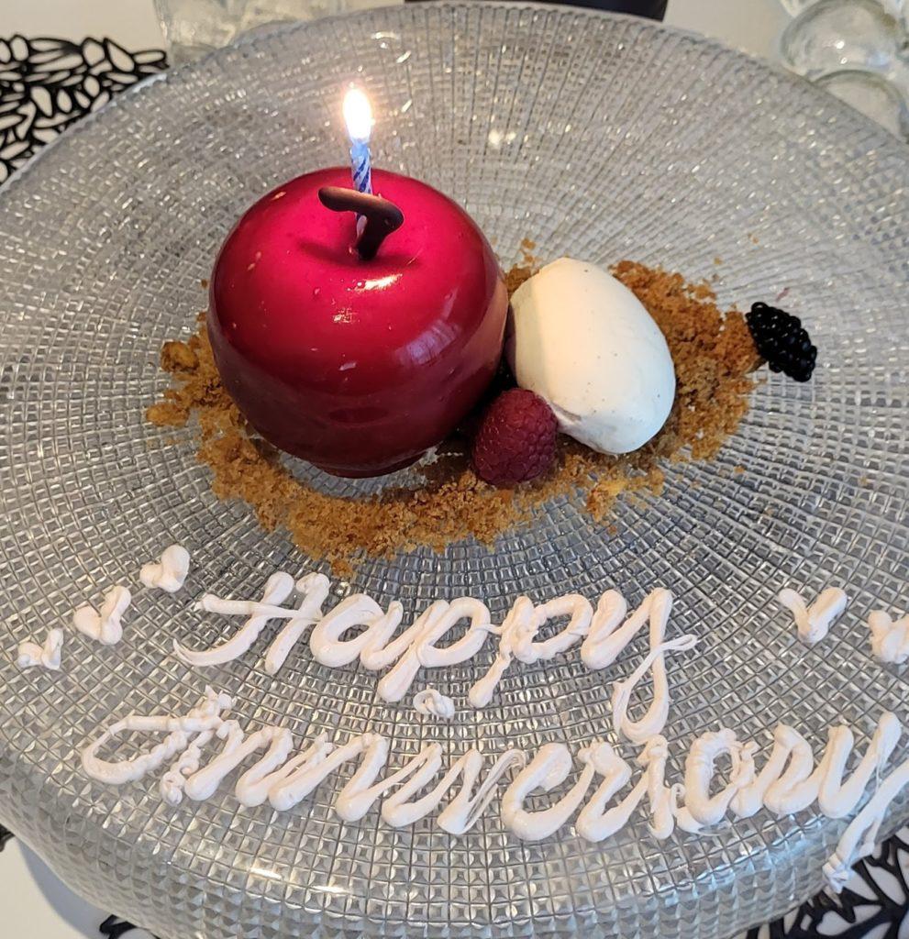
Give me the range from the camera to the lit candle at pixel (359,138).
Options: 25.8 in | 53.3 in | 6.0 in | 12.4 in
12.4 in
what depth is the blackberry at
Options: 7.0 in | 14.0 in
14.0 in
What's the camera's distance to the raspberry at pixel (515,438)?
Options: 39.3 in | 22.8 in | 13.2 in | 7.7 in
13.2 in
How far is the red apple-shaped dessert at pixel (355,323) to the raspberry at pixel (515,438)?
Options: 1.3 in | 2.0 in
2.0 in
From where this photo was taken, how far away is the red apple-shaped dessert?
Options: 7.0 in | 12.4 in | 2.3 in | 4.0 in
12.4 in
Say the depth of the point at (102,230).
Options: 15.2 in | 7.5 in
15.2 in
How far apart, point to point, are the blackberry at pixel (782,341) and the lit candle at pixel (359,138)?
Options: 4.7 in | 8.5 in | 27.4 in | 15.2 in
4.7 in
